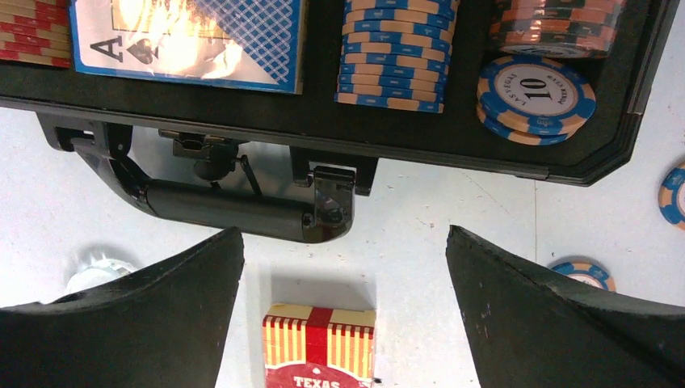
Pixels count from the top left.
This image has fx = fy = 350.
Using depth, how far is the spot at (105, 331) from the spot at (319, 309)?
Approximately 15.6 cm.
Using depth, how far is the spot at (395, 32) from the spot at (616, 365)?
Approximately 9.9 cm.
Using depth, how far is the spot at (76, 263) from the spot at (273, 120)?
Approximately 20.3 cm.
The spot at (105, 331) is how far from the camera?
Approximately 6.4 cm.
